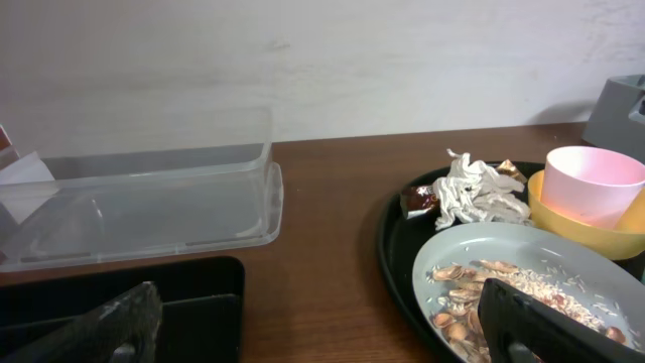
### In this image, would the black tray at [200, 285] be right or left of the bowl at [619, 245]?
Left.

### Hey, is the pale grey round plate at [491, 241] at most 30 in away from the gripper's fingertips if you measure in a straight line?
Yes.

